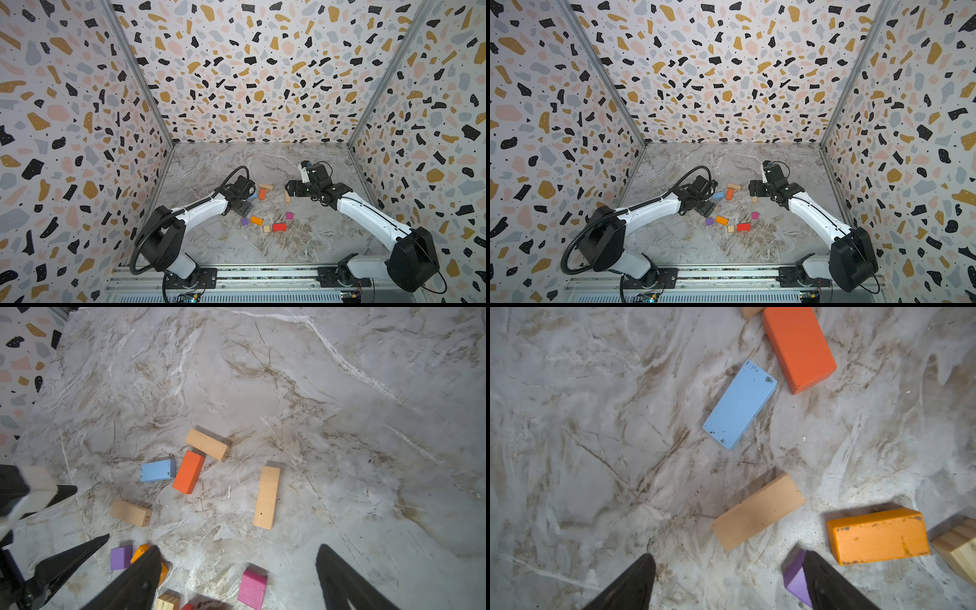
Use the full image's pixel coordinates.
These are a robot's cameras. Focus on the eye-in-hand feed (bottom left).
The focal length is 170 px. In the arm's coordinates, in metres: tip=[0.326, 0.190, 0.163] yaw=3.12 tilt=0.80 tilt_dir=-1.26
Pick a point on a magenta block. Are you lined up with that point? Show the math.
Magenta block: at (252, 588)
Where the gripper would land if lowered vertically: (270, 528)
Gap right in the picture: about -0.025 m
Gap up in the picture: about -0.065 m
Picture right, in the arm's axes = (cos(yaw), sin(yaw)) = (cos(3.12), sin(3.12)) = (-1.000, 0.022)
Picture up, in the arm's axes = (-sin(yaw), cos(yaw)) = (-0.022, -1.000)
Move = gap right * picture right + gap up * picture up = -0.025 * (-1.000, 0.022) + (-0.065) * (-0.022, -1.000) = (0.026, 0.064) m
New position = tip + move = (0.326, 0.190) + (0.026, 0.064) = (0.352, 0.254) m
Distance to move = sqrt(0.026^2 + 0.064^2) = 0.069 m
Lined up (within 0.02 m)? 0.069 >= 0.02, so no
